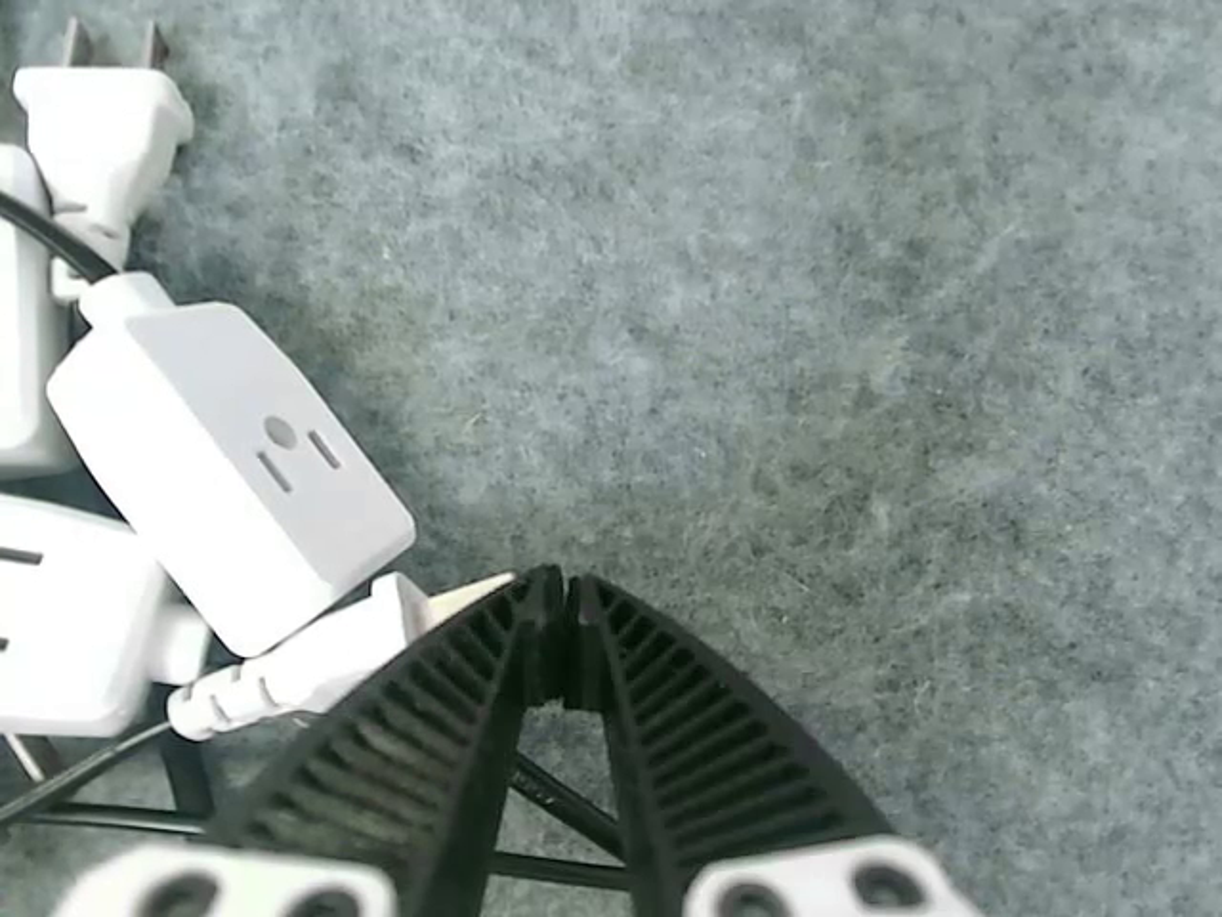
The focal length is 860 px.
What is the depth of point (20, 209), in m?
0.12
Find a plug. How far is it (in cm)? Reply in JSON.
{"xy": [197, 425], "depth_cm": 11.9}
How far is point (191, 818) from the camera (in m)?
0.14
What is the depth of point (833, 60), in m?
0.17
